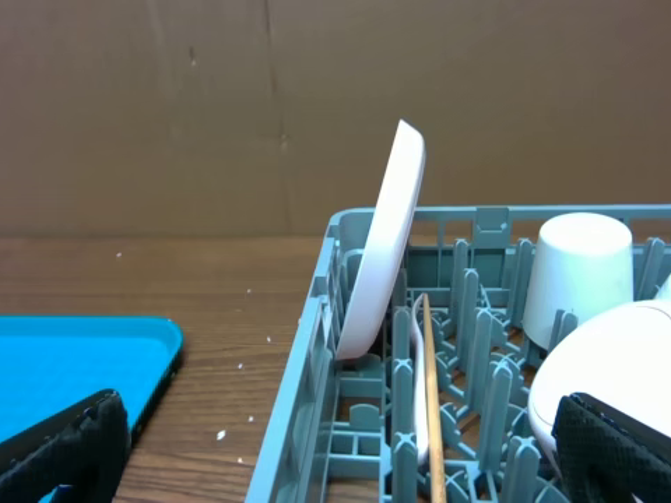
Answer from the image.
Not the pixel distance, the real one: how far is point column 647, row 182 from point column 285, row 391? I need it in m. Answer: 0.562 meters
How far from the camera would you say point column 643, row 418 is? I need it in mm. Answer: 185 millimeters
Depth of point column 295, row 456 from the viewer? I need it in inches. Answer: 8.4 inches
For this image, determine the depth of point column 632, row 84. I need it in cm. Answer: 51.7 centimeters
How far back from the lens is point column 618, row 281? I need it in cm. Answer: 29.5 centimeters
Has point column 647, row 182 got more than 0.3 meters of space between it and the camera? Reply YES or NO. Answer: YES
